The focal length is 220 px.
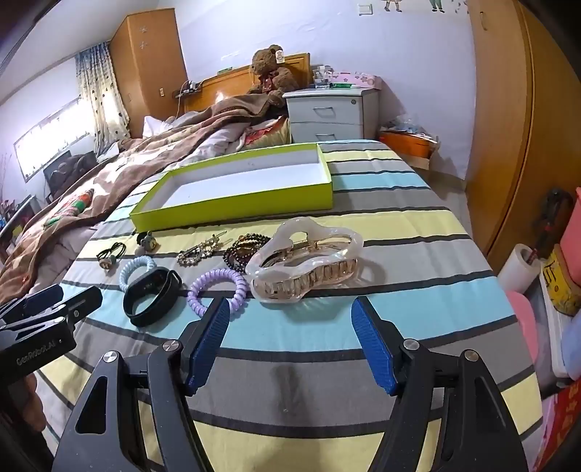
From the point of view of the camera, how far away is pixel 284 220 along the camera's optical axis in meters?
0.244

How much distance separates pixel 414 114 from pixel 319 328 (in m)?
1.418

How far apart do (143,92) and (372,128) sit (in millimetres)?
2051

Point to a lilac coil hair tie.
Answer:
(218,290)

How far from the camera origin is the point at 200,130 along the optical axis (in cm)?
94.6

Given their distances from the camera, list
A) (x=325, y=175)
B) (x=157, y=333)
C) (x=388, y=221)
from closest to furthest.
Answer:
1. (x=157, y=333)
2. (x=388, y=221)
3. (x=325, y=175)

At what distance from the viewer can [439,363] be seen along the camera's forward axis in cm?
6.2

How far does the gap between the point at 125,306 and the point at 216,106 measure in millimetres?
1324

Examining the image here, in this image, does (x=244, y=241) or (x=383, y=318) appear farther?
(x=244, y=241)

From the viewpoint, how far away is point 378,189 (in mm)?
268

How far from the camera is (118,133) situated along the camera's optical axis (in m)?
1.852

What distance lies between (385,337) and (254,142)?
40.84 inches

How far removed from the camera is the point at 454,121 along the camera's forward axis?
0.897 metres

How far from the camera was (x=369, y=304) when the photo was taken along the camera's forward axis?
0.332 feet

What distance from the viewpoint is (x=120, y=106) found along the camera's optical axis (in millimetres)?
1676

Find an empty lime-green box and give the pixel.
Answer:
[232, 195]

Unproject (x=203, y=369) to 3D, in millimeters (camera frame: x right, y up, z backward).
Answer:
(-33, -49, -73)

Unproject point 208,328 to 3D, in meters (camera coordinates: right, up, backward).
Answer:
(-0.034, -0.036, -0.086)

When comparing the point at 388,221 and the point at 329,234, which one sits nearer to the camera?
the point at 329,234
